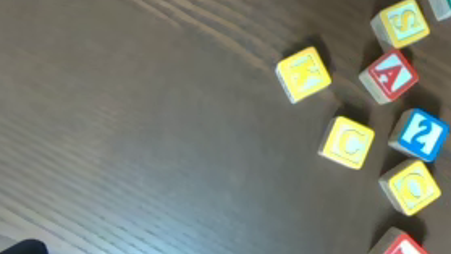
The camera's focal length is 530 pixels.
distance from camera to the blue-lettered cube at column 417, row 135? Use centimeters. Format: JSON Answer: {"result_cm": 37.9}
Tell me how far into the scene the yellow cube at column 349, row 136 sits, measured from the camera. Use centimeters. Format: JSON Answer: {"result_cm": 37.5}
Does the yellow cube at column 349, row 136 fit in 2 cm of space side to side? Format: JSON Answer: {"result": false}
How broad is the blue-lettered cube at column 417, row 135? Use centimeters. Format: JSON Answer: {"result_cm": 3.6}
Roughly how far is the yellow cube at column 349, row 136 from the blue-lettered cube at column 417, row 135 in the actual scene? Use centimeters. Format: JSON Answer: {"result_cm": 5.0}
